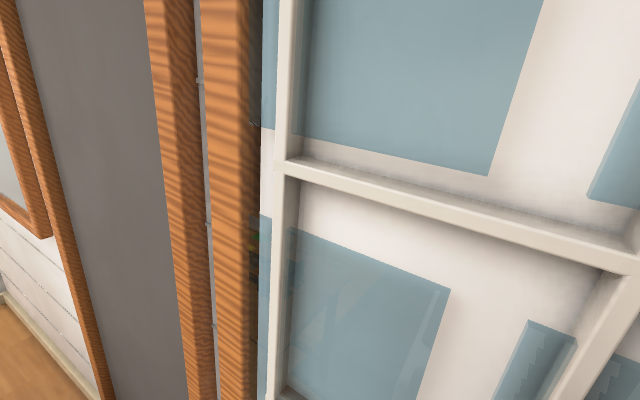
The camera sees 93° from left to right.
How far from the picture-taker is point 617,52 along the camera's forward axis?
189 mm

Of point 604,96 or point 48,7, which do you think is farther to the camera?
point 48,7

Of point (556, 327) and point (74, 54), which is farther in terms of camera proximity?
point (74, 54)

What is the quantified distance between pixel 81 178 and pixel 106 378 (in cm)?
91.2

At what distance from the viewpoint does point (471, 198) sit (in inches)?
10.13

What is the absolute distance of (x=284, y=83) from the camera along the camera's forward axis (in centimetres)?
28.6

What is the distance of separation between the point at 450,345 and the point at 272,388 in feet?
0.92

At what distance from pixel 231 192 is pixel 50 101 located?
0.76 metres

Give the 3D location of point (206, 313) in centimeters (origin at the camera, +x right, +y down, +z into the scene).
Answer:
(-25.3, 25.3, 67.4)

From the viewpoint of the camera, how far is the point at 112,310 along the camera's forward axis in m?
1.01

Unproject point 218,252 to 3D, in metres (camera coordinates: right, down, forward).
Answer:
(-0.149, 0.077, 0.443)

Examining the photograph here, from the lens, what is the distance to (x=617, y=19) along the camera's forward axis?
0.18 m

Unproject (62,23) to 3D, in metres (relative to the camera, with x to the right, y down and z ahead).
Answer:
(-0.555, -0.380, 0.652)

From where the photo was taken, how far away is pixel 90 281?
1041mm

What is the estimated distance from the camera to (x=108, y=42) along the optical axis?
1.909ft

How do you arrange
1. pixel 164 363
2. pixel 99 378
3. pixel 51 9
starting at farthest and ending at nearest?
pixel 99 378, pixel 164 363, pixel 51 9

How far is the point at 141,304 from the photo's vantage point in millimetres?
862

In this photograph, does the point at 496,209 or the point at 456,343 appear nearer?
the point at 496,209

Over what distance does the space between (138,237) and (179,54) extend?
49.0 cm

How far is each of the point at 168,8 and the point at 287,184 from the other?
0.33 m

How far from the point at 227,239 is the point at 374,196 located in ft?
0.79

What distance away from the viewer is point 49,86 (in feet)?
2.54

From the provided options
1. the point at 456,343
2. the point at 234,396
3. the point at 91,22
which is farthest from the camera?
the point at 91,22
